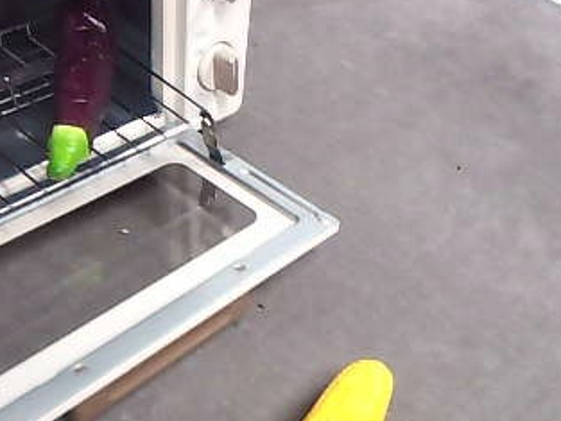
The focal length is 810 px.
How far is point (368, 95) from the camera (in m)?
0.760
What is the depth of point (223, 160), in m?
0.582
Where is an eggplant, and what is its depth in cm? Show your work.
Pixel: (86, 56)
Endpoints: (56, 85), (110, 90)
Size in the image = √((110 - 56)² + (90 - 85)²) = 54 px
Real size ≈ 3.4 cm
Distance from the camera = focal length · real size / size in the image = 810 · 3.4 / 54 = 51.0 cm
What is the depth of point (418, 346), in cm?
54.9
